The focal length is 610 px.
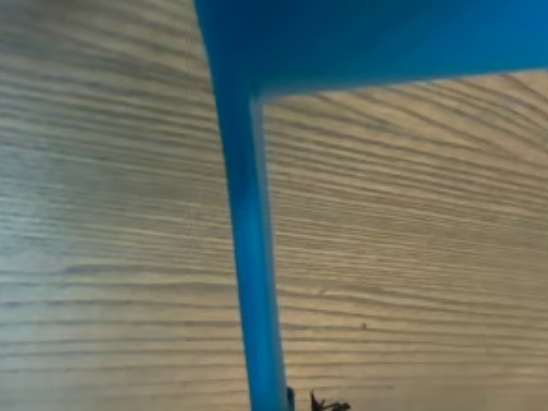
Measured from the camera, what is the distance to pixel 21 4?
20.5 cm

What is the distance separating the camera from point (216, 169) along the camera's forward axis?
26.1 centimetres

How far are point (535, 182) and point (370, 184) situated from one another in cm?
10.3

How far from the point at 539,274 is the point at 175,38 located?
269 millimetres

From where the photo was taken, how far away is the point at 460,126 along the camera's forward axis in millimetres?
289

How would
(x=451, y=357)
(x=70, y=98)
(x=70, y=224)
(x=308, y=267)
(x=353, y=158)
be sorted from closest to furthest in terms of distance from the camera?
(x=70, y=98), (x=70, y=224), (x=353, y=158), (x=308, y=267), (x=451, y=357)

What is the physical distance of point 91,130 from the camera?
0.23m

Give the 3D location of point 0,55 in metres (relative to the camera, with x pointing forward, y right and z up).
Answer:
(0.211, -0.092, 0.051)

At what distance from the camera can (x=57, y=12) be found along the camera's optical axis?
20.9 centimetres

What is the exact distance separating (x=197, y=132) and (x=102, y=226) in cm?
5.7

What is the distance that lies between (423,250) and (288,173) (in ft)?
0.33

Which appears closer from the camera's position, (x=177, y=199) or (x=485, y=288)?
(x=177, y=199)

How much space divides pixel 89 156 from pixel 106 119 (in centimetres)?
1.7

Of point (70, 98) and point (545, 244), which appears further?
point (545, 244)

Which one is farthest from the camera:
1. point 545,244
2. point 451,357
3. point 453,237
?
point 451,357

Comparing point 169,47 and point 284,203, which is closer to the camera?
point 169,47

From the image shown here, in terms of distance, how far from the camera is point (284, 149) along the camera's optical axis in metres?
0.27

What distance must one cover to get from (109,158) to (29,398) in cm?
13.6

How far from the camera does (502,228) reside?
1.107 ft

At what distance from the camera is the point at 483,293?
0.36 meters

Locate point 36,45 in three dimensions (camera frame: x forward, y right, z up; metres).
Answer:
(0.213, -0.081, 0.054)

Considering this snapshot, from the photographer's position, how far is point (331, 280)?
1.042 ft

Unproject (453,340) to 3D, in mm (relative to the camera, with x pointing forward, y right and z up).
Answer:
(379, 114, -86)
